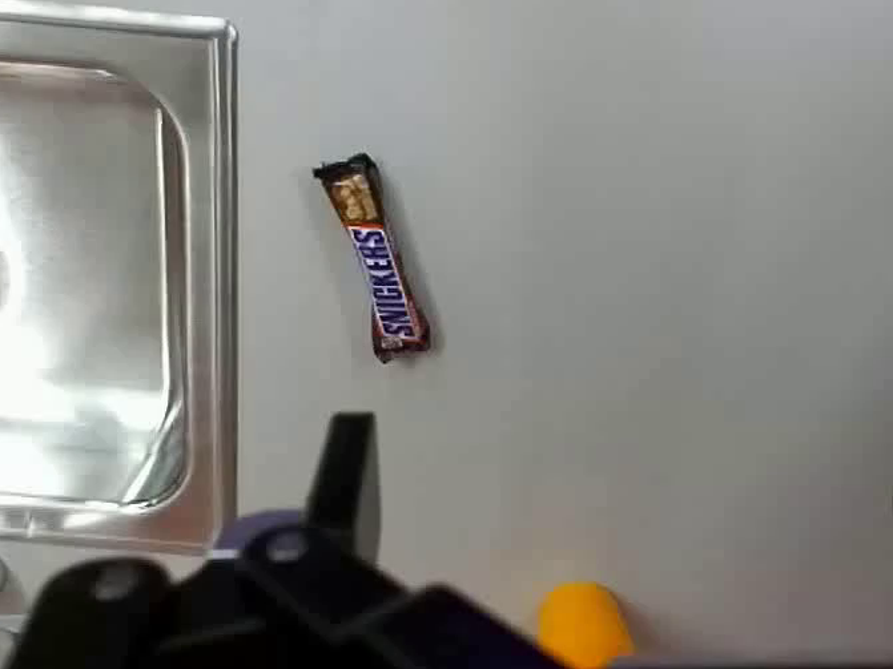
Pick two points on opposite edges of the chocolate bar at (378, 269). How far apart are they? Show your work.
Real size ~ 12.5 cm
Endpoints: (342, 161), (408, 355)
Apparent size = sqrt((408 - 342)**2 + (355 - 161)**2) = 205 px
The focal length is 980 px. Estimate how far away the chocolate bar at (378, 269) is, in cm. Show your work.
Distance from the camera = focal length * real size / apparent size = 980 * 12.5 / 205 = 59.8 cm
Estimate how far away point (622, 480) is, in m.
0.671
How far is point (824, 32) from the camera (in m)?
0.545
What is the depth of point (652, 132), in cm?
56.9
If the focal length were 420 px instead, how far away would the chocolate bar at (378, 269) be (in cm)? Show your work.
Distance from the camera = focal length * real size / apparent size = 420 * 12.5 / 205 = 25.6 cm
